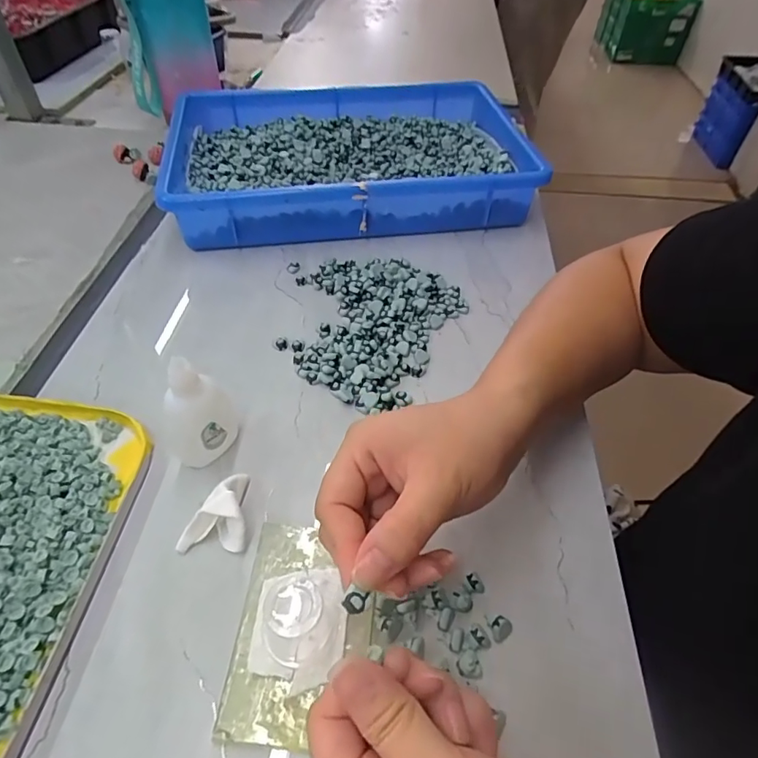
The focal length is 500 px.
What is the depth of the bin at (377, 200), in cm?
54.6
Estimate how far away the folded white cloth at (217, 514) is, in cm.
29.7
